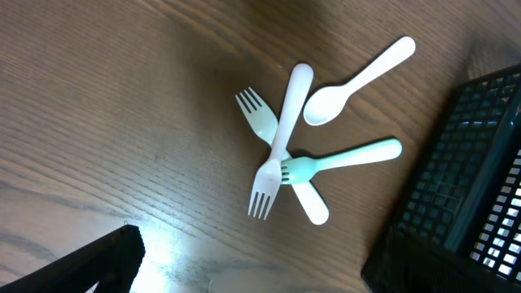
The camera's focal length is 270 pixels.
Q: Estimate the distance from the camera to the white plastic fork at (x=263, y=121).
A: 10.2 inches
